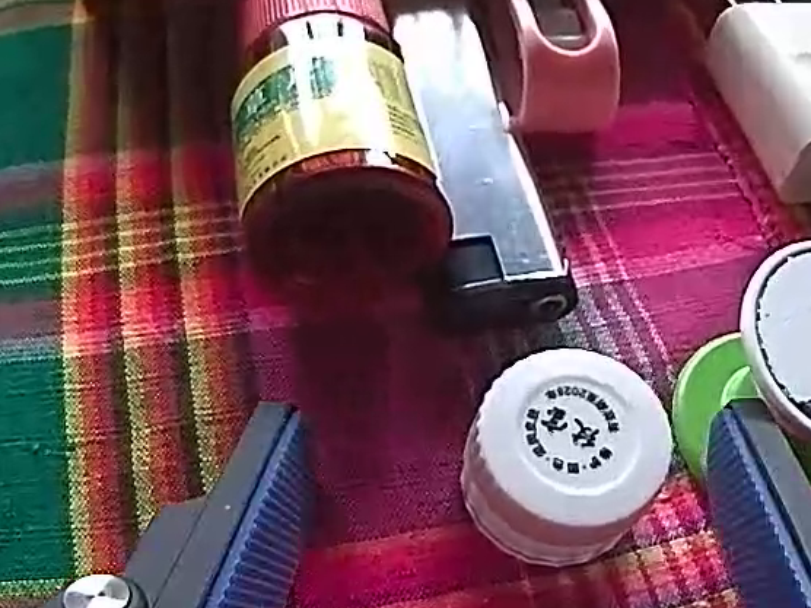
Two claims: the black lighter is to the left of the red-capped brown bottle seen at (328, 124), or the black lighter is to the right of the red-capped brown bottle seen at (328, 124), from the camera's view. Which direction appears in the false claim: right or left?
left

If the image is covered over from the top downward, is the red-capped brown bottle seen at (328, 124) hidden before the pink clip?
no

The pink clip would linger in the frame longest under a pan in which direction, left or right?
right

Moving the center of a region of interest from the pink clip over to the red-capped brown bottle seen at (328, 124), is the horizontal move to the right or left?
left

